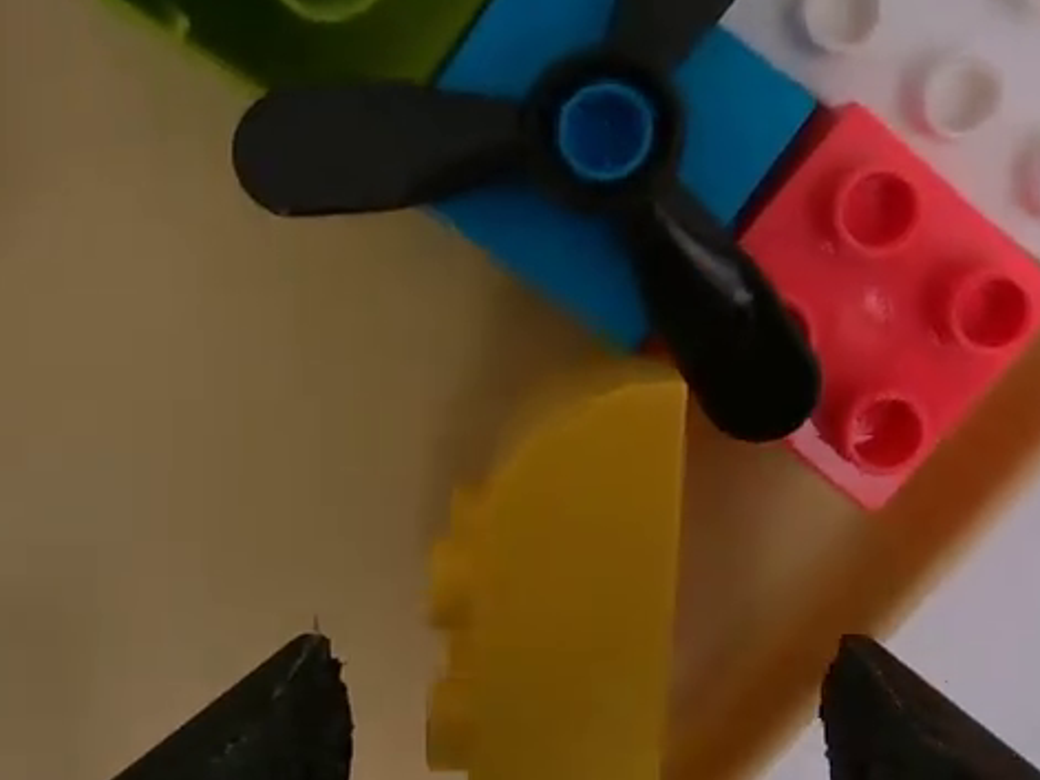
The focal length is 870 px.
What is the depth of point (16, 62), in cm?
10.2
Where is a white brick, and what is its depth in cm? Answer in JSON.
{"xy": [954, 1], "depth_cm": 9.4}
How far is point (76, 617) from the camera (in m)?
0.116
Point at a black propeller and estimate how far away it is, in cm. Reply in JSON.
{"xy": [606, 133], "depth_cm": 8.1}
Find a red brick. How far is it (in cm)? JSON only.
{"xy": [899, 299], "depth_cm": 9.1}
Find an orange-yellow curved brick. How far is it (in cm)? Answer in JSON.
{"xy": [579, 652], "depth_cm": 8.5}
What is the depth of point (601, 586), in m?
0.084
